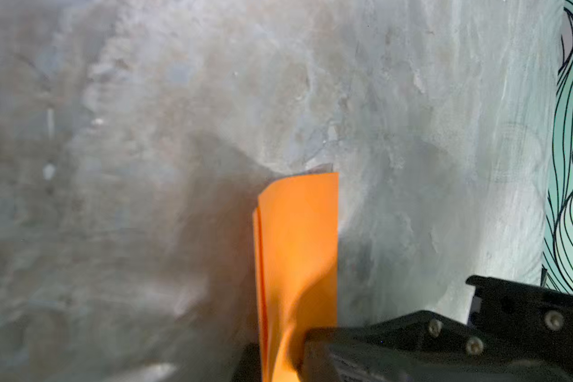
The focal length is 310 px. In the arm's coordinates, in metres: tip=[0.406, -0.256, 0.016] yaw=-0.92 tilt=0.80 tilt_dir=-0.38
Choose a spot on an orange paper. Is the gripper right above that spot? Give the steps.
Orange paper: at (297, 211)
Spot straight below the gripper: (273, 349)
Gap right in the image ≈ 0.012 m
Gap up in the image ≈ 0.040 m
Image right, in the arm's axes = (cos(yaw), sin(yaw)) = (cos(-0.92), sin(-0.92)) = (0.606, -0.796)
Image up, in the arm's axes = (-sin(yaw), cos(yaw)) = (0.796, 0.606)
Move = gap right * image right + gap up * image up = 0.012 * (0.606, -0.796) + 0.040 * (0.796, 0.606) = (0.039, 0.015) m
Target = tip + move = (0.406, -0.256) + (0.039, 0.015) = (0.445, -0.241) m
Distance to move = sqrt(0.039^2 + 0.015^2) = 0.042 m
Lined up (within 0.02 m)? 0.042 >= 0.02, so no
